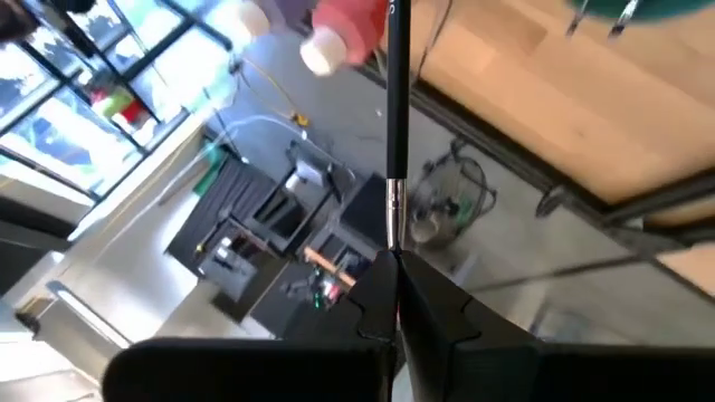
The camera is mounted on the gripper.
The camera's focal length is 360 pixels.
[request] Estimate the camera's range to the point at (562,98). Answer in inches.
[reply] 14.2 in
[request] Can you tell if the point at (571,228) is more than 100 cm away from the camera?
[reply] Yes
